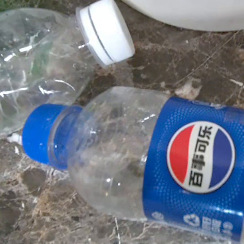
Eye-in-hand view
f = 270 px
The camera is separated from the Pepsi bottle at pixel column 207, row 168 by 3.8in.
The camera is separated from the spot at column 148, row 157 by 4.3in.
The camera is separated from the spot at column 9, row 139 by 8.1in.
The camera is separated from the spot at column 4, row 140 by 8.1in.
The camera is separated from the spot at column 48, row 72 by 6.3in.
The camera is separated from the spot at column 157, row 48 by 6.7in.
